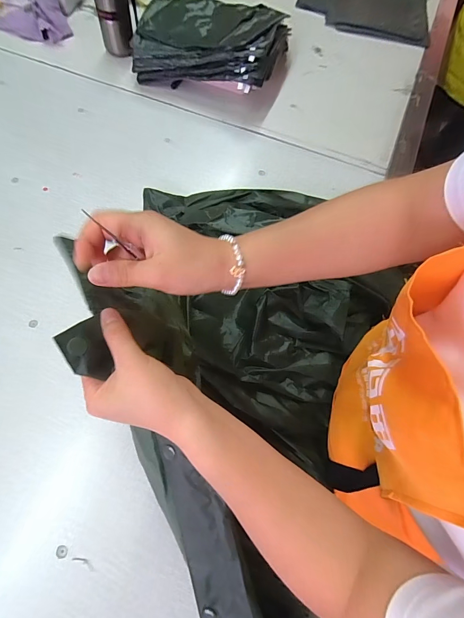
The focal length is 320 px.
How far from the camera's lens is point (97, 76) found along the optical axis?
773 millimetres

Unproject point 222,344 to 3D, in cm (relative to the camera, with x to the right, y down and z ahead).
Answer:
(-1.8, 6.1, 51.1)

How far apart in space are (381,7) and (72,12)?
2.845 feet

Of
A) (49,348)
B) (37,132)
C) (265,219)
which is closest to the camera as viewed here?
(49,348)

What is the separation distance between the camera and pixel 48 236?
56.7 centimetres

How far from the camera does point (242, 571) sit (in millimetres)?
290

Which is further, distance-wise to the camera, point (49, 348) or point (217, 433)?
point (49, 348)

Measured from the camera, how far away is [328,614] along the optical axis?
23.2 cm

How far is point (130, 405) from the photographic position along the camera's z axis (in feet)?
0.750

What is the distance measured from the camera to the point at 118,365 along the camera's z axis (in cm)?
23.2

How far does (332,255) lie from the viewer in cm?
30.1

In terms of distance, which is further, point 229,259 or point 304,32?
point 304,32

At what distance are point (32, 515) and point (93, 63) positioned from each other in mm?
976

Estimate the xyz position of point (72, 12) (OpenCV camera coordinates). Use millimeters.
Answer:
(-440, -806, 878)

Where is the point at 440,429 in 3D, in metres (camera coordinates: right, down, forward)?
(0.128, 0.077, 0.205)

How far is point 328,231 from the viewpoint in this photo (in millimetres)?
286

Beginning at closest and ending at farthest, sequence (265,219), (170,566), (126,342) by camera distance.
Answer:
1. (126,342)
2. (170,566)
3. (265,219)

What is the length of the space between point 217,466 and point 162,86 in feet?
2.749

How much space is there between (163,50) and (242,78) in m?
0.215

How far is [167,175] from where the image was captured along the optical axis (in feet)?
2.158

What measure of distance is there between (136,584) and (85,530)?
0.092 m

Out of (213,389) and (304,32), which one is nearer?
(213,389)

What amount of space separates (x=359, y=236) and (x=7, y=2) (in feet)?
3.894
